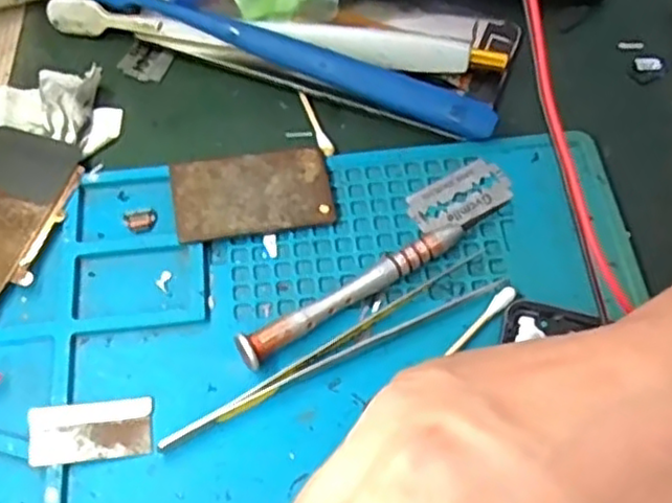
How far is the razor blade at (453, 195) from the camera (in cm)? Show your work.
Edge pixels: (416, 226), (506, 176)
Real size ~ 4.0 cm
Size in pixels = sqrt((506 - 416)**2 + (226 - 176)**2) = 103 px
Focal length ~ 720 px
Depth = focal length * real size / size in pixels = 720 * 4.0 / 103 = 28.0 cm
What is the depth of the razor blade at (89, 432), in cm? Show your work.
Edge pixels: (28, 439), (151, 426)
Real size ~ 4.1 cm
Size in pixels = sqrt((151 - 28)**2 + (439 - 426)**2) = 124 px
Depth = focal length * real size / size in pixels = 720 * 4.1 / 124 = 23.8 cm
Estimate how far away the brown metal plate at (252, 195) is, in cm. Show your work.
Edge pixels: (173, 204), (329, 184)
Real size ~ 6.2 cm
Size in pixels = sqrt((329 - 173)**2 + (204 - 184)**2) = 157 px
Depth = focal length * real size / size in pixels = 720 * 6.2 / 157 = 28.4 cm
